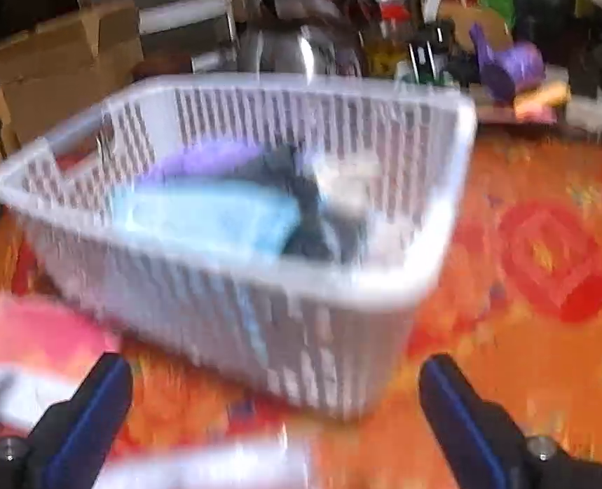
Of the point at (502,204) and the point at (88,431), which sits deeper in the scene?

Checking the point at (502,204) against the point at (88,431), the farther from the camera turns out to be the point at (502,204).

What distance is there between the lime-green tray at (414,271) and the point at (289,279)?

I can't see the lime-green tray here.

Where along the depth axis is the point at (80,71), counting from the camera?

By my estimate, the point at (80,71) is 48.0 cm from the camera.

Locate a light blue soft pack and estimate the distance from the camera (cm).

(211,216), 23.9 cm

